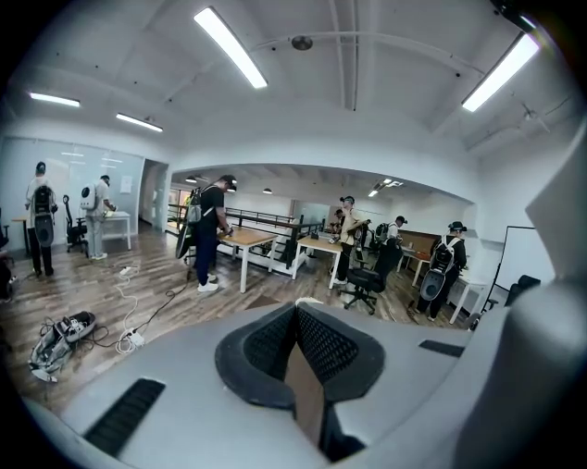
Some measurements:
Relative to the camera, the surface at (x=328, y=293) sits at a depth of 2165 mm.
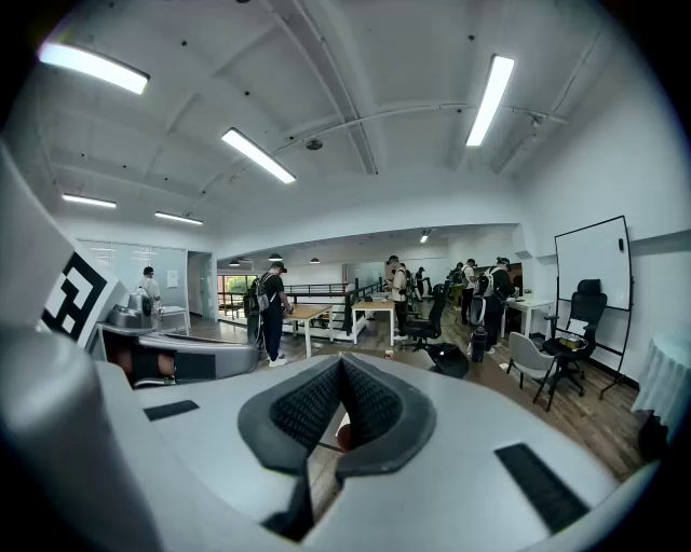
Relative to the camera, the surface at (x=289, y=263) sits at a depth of 6144 mm.
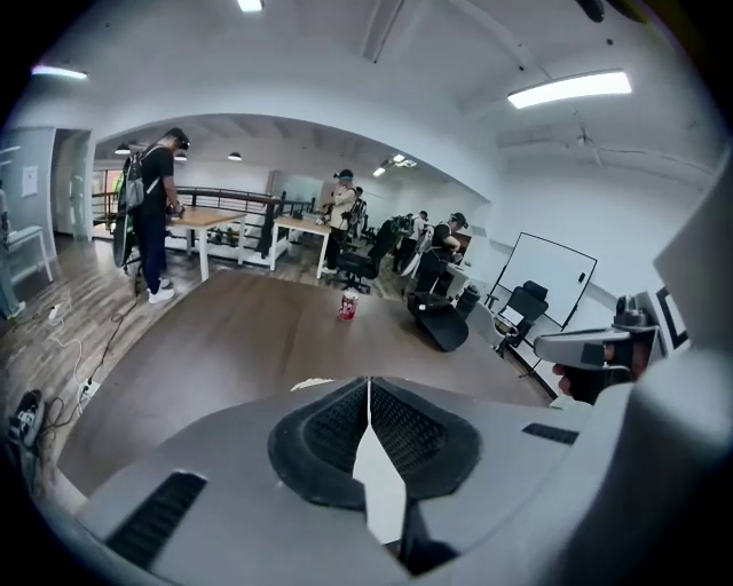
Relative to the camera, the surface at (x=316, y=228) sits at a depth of 2330 mm.
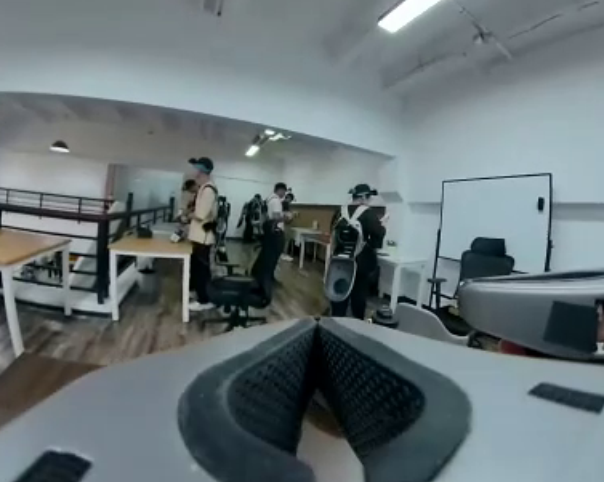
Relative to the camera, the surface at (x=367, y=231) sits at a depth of 2387 mm.
